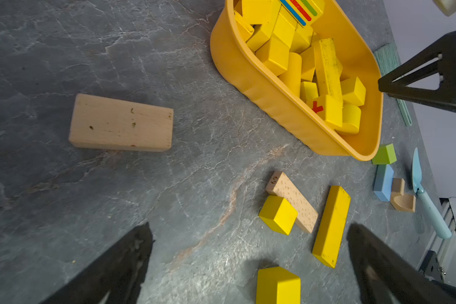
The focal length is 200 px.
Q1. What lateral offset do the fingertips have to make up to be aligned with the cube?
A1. Right by 1.4 inches

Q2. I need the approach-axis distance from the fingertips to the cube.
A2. Roughly 3.0 inches

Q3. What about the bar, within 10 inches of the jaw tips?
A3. Yes

